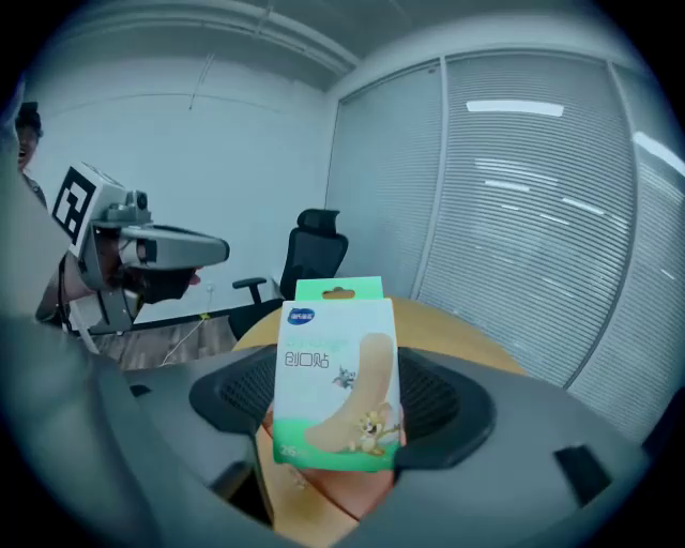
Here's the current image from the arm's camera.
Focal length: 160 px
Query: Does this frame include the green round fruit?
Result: no
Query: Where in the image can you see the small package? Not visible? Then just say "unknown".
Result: (337, 368)
